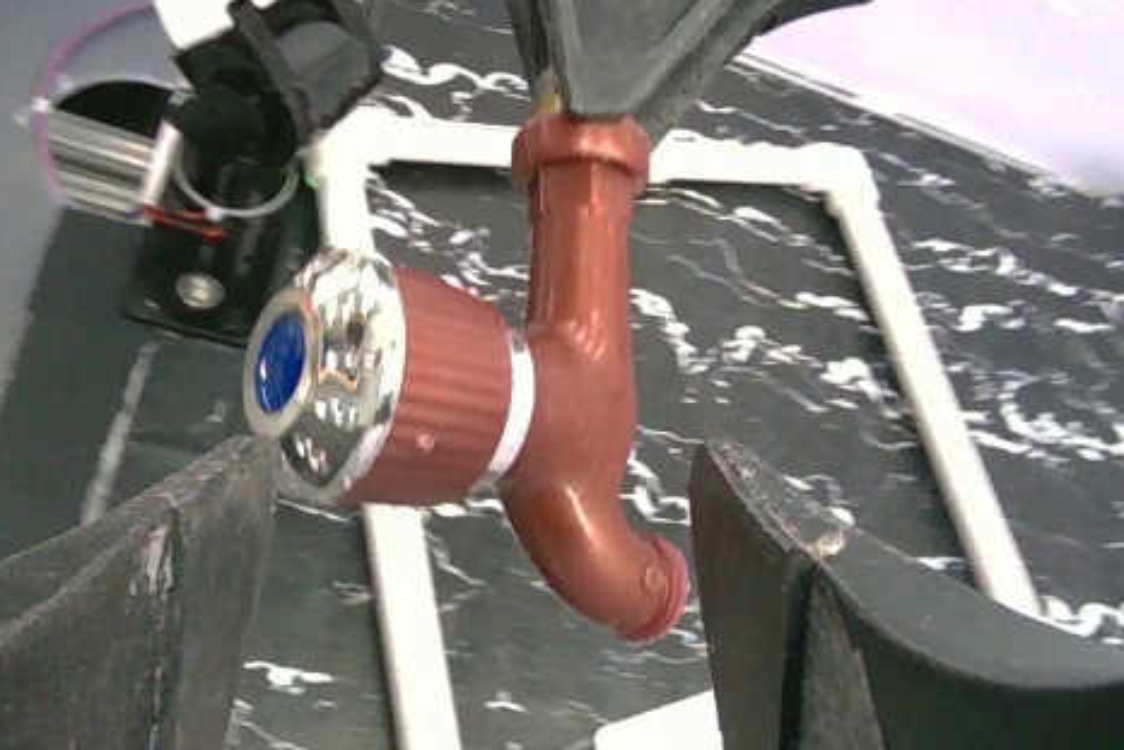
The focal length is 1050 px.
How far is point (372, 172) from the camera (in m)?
0.621
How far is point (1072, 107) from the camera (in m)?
0.895
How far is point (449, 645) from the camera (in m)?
0.507
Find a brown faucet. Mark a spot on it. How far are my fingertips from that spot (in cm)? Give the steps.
Where the fingertips would meet: pixel (477, 460), depth ≈ 14.9 cm
Brown faucet: pixel (611, 567), depth ≈ 18.0 cm
Ahead = object depth − fingertip depth = 18.0 − 14.9 = 3.1 cm
Right of the fingertips ≈ 2.1 cm
Down from the fingertips ≈ 2.2 cm
Distance = √(ahead² + right² + down²) = √(3.1² + 2.1² + 2.2²) = 4.3 cm
